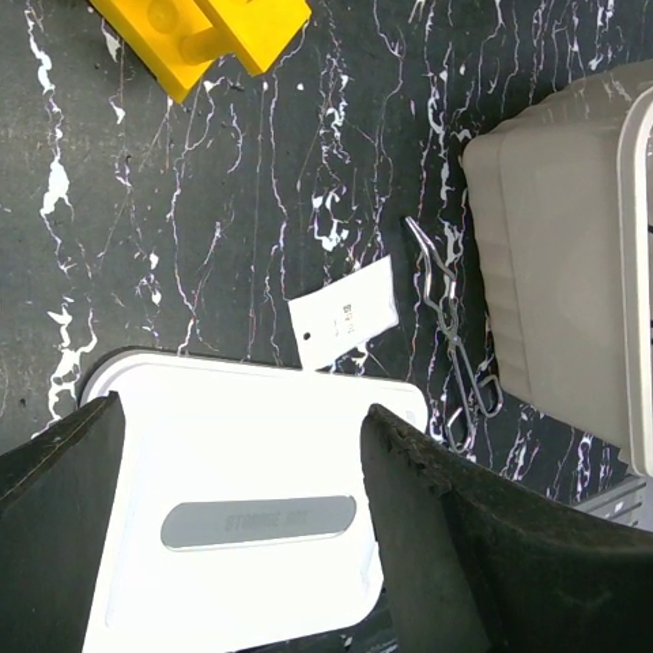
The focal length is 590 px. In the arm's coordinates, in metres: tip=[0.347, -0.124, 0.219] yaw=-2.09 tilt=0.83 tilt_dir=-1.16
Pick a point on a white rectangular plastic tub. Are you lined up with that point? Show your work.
White rectangular plastic tub: at (555, 189)
Where the gripper would land if lowered vertically: (35, 286)
Offset right in the image ≈ 0.320 m
Offset up in the image ≈ 0.051 m
Image right, in the arm's axes = (cos(yaw), sin(yaw)) = (cos(-2.09), sin(-2.09)) = (-0.496, -0.868)
Image up, in the arm's axes = (-sin(yaw), cos(yaw)) = (0.868, -0.496)
Move = offset right × image right + offset up × image up = 0.320 × (-0.496, -0.868) + 0.051 × (0.868, -0.496) = (-0.114, -0.303) m
Target = tip + move = (0.347, -0.124) + (-0.114, -0.303) = (0.233, -0.427) m
Distance to move = √((-0.114)² + (-0.303)²) = 0.324 m
Lined up (within 0.02 m)? 0.324 ≥ 0.02, so no
